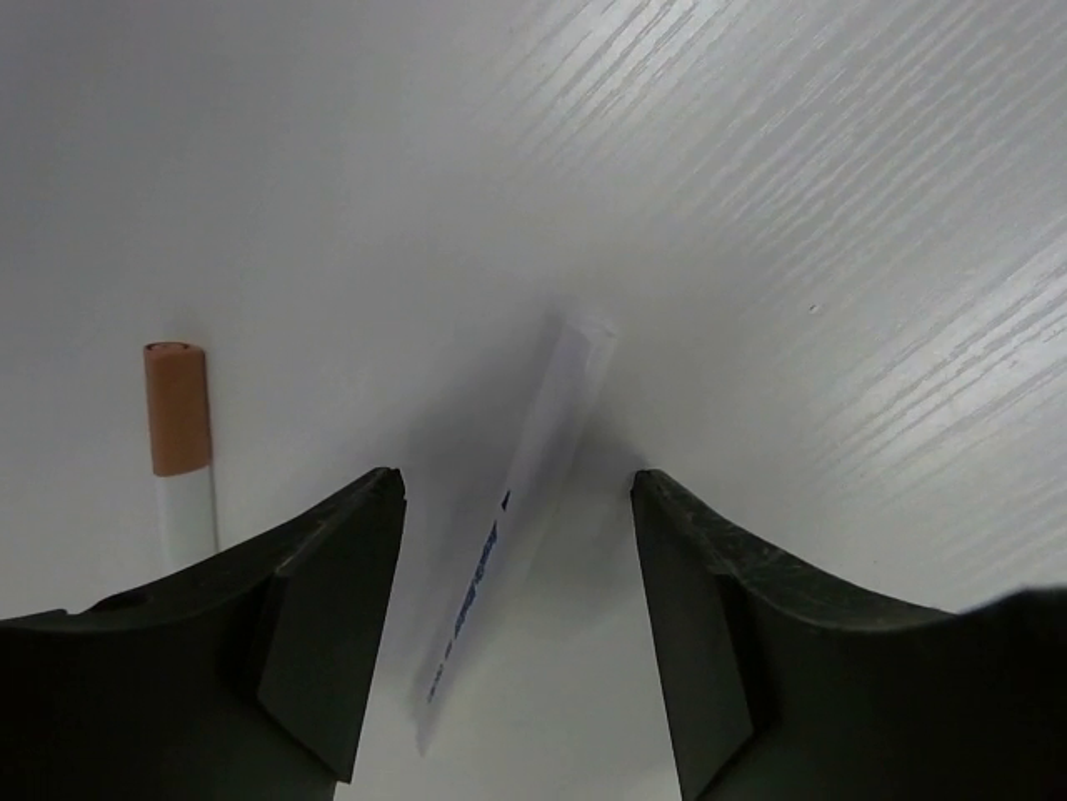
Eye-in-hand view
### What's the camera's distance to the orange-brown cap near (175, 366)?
The range from the camera to the orange-brown cap near (175, 366) is 14.8 cm.

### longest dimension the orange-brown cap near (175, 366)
The longest visible dimension of the orange-brown cap near (175, 366) is 3.1 cm.

